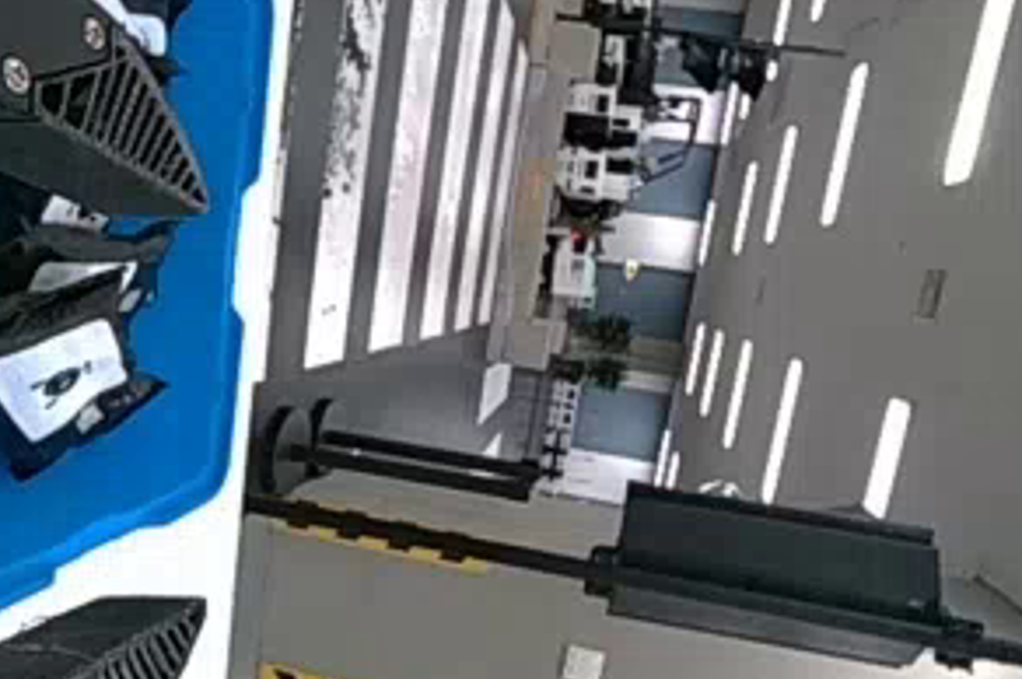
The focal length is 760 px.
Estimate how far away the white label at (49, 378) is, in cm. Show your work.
True span ≈ 5.7 cm
Opposite edges: (7, 407), (114, 335)
Span in pixels = √((114 - 7)² + (407 - 335)²) = 129 px
Distance from the camera = focal length × true span / span in pixels = 760 × 5.7 / 129 = 33.6 cm
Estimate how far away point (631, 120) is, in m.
9.123
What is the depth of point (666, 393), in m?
11.604
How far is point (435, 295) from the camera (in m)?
4.488
